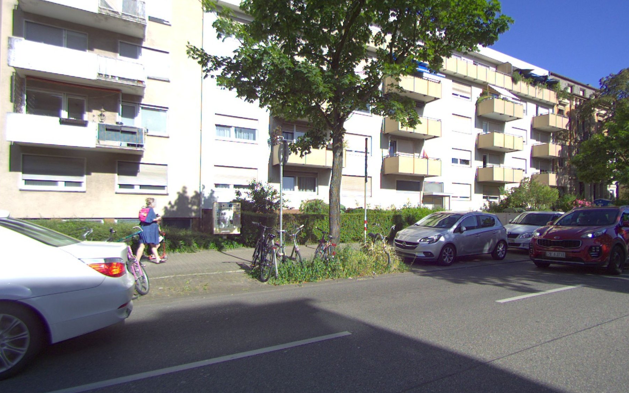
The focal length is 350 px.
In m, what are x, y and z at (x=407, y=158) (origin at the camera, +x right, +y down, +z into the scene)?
(6.36, -2.51, 23.58)

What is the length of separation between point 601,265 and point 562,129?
114ft

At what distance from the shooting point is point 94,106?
52.4 feet

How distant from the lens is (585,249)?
8.29m

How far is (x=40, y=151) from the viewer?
15.1 m

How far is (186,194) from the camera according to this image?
1792cm

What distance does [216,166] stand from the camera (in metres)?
18.8

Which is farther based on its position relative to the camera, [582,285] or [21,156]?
[21,156]

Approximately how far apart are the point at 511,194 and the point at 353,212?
16.0 metres

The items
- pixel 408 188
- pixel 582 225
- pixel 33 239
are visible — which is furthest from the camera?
pixel 408 188

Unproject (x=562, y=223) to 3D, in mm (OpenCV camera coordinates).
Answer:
(6613, 692, 9201)

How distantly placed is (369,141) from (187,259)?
685 inches

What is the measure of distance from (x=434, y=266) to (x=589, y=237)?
3661mm

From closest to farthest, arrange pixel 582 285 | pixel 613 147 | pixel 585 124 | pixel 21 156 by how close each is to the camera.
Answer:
pixel 582 285, pixel 21 156, pixel 613 147, pixel 585 124

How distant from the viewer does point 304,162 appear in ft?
69.8

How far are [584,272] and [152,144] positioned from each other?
57.3 ft

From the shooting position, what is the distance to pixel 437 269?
27.8ft

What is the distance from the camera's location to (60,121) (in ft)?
46.1

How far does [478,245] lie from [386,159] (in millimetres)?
14019

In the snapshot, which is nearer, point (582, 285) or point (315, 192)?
point (582, 285)

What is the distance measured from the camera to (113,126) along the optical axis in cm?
1509

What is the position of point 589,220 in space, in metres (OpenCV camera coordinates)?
(7.19, 0.62, 9.01)

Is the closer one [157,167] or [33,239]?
[33,239]
